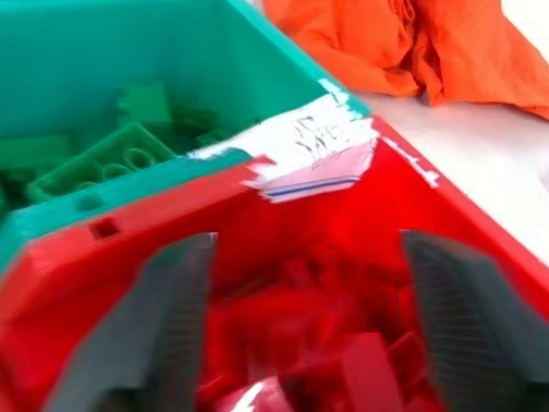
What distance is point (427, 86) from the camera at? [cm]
Point (427, 86) sits about 32 centimeters away.

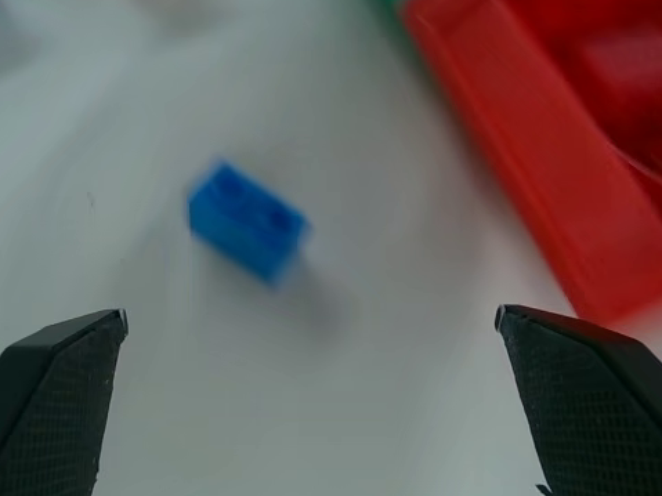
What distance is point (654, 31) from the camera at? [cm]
Point (654, 31) sits about 18 centimeters away.

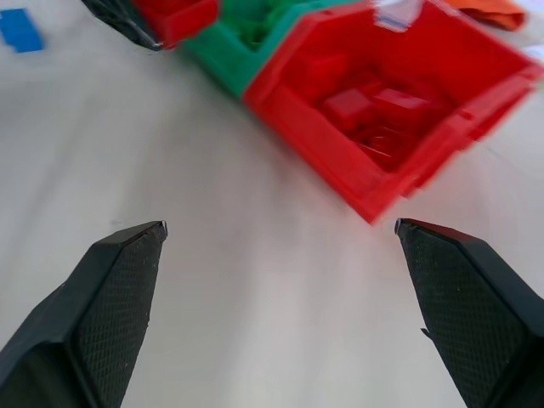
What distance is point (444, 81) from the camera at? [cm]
Point (444, 81) sits about 28 centimeters away.

